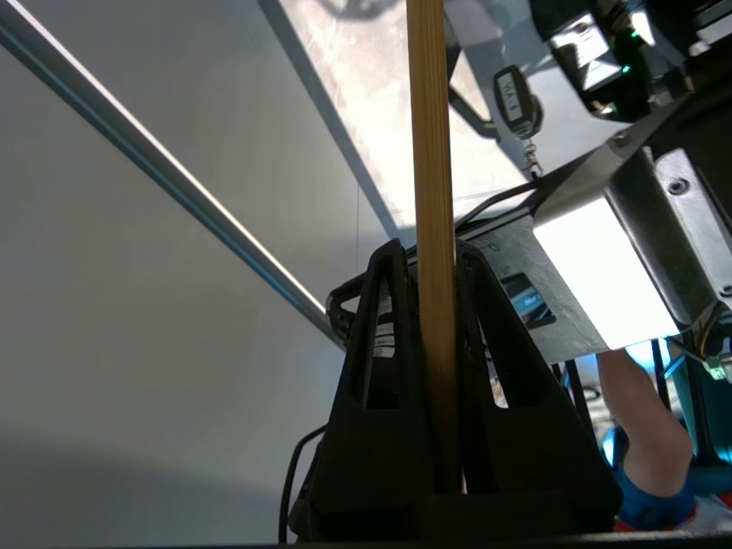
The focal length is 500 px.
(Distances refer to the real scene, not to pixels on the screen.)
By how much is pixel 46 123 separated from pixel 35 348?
14.1 cm

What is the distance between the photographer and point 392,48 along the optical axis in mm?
807

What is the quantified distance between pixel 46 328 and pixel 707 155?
0.380m

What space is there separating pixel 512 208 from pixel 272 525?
331mm

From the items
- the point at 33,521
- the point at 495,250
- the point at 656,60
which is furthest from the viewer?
the point at 656,60

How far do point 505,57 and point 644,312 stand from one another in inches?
12.68

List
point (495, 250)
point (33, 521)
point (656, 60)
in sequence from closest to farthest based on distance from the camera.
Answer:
point (33, 521)
point (495, 250)
point (656, 60)

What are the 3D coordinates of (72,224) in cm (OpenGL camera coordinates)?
(-18.2, 3.1, -31.8)

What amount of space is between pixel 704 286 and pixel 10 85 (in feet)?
1.493

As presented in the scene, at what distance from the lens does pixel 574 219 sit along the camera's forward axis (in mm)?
319

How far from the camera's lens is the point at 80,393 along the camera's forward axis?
11.64 inches

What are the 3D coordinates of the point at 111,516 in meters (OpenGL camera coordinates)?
(-0.149, -0.142, -0.295)

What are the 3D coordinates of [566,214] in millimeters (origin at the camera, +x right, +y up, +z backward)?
(132, 39, -319)

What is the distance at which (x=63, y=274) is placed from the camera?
304 millimetres

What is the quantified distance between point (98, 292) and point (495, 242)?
0.266 m

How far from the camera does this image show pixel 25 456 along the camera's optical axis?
260mm

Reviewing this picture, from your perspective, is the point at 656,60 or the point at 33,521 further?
the point at 656,60

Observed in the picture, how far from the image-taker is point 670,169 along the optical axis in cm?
28.3

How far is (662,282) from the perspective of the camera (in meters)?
0.328

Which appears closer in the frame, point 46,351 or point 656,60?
point 46,351

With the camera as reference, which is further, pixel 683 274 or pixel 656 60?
pixel 656 60

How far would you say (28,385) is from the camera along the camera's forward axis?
0.885 ft

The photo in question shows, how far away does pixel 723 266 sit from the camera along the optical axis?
301 millimetres
